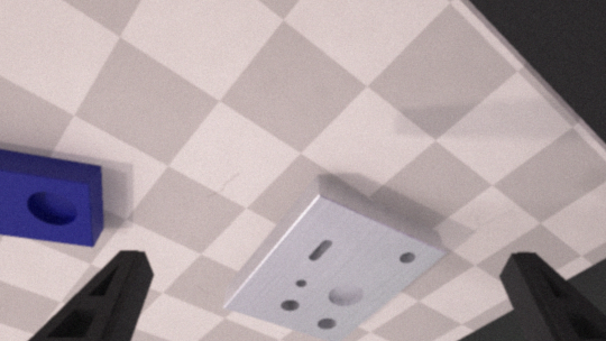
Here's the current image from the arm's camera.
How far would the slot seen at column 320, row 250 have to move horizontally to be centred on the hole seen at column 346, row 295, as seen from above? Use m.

0.038

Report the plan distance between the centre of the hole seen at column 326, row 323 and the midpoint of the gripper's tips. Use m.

0.115

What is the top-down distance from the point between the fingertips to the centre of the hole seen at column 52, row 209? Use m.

0.114

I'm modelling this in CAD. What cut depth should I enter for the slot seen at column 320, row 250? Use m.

0.006

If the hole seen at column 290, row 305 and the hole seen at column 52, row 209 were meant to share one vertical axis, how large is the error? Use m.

0.120

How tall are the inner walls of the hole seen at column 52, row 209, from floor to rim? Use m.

0.005

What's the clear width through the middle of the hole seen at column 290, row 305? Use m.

0.010

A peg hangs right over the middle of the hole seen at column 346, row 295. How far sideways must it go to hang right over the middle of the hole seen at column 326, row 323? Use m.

0.027

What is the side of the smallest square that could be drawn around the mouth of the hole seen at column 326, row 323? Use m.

0.011

